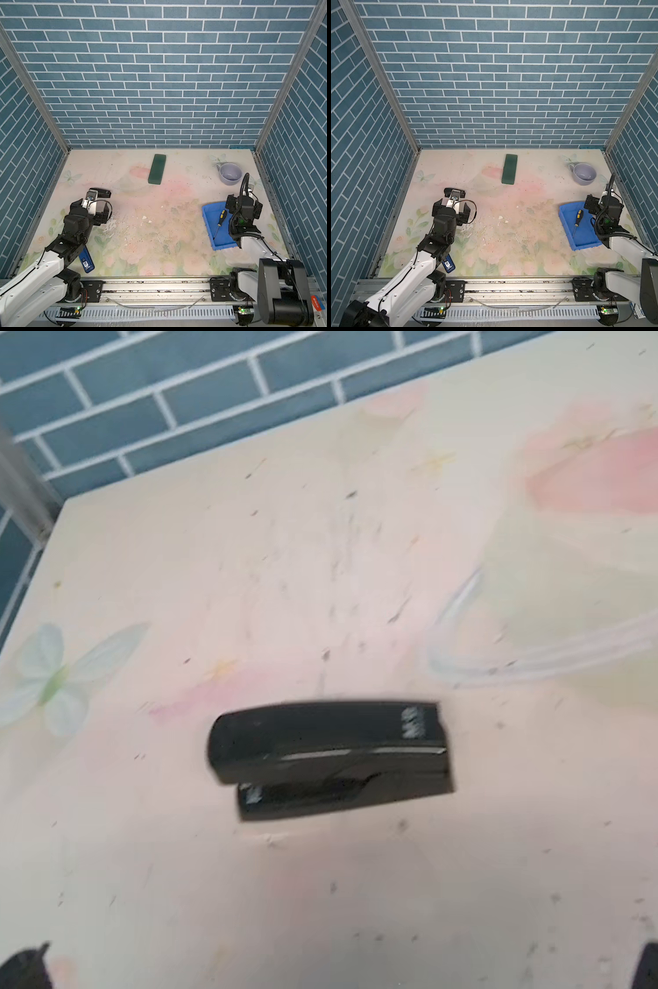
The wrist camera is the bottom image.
the black stapler at (327, 759) z distance from camera ... 238 millimeters
max dimension of the black stapler at (327, 759) ... 98 millimeters
the black stapler at (327, 759) width (real) ... 49 millimeters
